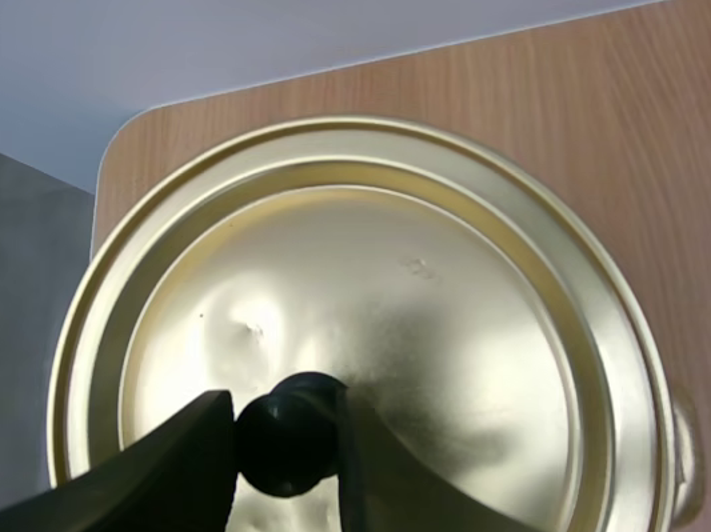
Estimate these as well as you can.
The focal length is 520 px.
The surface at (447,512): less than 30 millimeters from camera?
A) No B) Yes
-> A
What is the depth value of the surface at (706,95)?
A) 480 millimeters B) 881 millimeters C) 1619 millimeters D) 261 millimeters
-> D
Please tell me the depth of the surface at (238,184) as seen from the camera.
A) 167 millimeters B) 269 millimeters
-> A
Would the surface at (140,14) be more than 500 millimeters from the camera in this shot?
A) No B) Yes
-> A
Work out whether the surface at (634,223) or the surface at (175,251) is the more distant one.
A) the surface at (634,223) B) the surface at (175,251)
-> A
